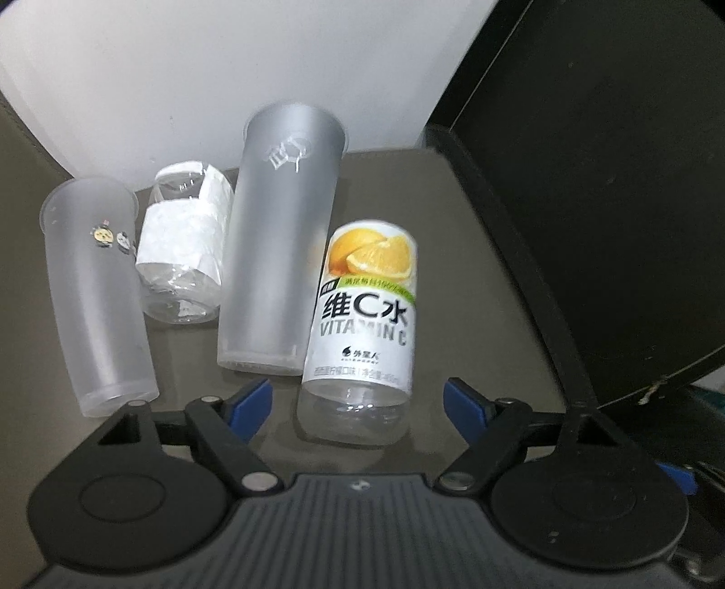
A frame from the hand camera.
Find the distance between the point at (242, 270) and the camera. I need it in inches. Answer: 7.5 inches
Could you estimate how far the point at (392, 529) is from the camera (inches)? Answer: 1.9 inches
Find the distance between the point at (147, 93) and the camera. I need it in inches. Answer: 9.0 inches
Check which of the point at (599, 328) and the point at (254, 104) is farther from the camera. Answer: the point at (254, 104)
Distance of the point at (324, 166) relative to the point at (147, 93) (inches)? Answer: 8.1 inches
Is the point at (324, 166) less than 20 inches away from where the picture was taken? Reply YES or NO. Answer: YES
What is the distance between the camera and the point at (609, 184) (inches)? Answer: 7.9 inches
